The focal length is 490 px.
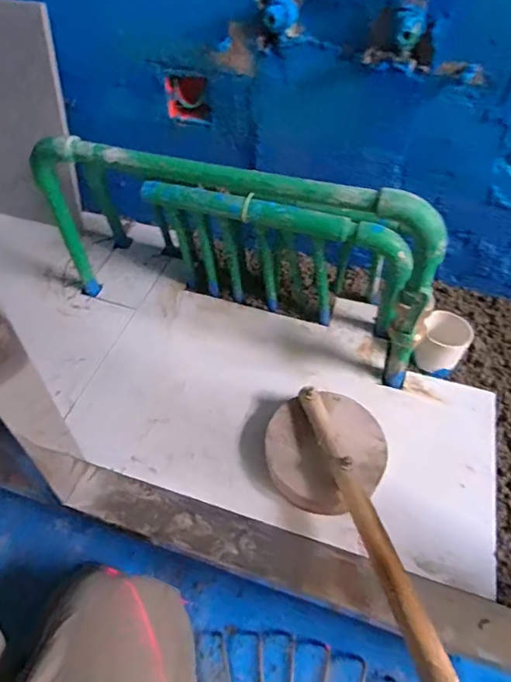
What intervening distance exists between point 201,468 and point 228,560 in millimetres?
124

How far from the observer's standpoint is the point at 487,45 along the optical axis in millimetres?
590

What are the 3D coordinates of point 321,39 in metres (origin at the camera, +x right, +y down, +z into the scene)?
(0.091, -0.418, 0.654)

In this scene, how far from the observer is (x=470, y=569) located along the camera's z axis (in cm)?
59.3

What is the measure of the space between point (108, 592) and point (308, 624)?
0.332m

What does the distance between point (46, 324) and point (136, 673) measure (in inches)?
20.69

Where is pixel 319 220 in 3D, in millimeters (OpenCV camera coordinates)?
(88, -165, 659)

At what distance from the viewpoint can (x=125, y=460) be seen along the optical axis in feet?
2.224

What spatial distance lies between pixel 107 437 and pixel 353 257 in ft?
1.753

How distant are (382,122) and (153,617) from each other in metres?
0.731

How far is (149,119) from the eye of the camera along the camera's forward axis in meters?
0.830

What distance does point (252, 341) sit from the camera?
2.634 ft

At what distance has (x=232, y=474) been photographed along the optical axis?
0.662 m

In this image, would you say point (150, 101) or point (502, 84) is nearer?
point (502, 84)

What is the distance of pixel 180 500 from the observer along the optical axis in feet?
2.102

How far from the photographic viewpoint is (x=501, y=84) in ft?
2.037

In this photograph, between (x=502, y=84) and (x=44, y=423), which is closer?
(x=502, y=84)

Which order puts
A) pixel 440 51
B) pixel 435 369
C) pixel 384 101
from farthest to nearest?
pixel 435 369
pixel 384 101
pixel 440 51

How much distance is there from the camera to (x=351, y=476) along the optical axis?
565mm

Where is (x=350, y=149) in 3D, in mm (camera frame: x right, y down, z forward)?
(149, -299, 746)

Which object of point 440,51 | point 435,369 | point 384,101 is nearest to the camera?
point 440,51

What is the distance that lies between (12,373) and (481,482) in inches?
27.28

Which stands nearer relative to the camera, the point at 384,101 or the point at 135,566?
the point at 384,101
